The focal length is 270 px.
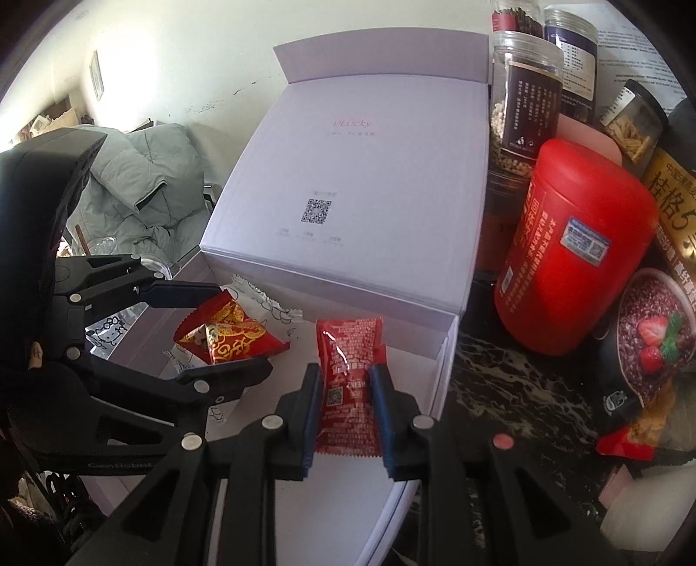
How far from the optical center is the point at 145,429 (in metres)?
0.065

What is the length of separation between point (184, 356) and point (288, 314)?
8.6cm

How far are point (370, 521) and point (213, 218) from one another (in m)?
0.266

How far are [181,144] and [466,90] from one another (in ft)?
2.534

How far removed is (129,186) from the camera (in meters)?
0.470

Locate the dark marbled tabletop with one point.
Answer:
(500,379)

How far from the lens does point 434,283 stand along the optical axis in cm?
15.0

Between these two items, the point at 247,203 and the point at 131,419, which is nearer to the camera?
the point at 131,419

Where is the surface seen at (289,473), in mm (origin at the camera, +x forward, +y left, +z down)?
(63, 16, 48)

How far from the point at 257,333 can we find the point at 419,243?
0.110 meters

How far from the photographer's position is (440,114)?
0.549ft

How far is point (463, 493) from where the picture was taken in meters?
0.046

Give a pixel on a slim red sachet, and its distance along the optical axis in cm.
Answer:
(348, 392), 11.5 cm

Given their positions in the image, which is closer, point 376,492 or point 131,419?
point 131,419

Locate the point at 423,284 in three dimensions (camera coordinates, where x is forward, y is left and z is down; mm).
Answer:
(152, -45, -10)

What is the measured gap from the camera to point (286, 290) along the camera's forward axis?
0.199 m

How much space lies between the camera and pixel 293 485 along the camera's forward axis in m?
0.137

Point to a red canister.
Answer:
(574, 261)

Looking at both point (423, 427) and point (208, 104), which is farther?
point (208, 104)

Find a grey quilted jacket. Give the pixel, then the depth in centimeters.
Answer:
(144,183), 49.7 centimeters

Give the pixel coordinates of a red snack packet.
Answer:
[627,444]

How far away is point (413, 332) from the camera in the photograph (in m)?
0.172
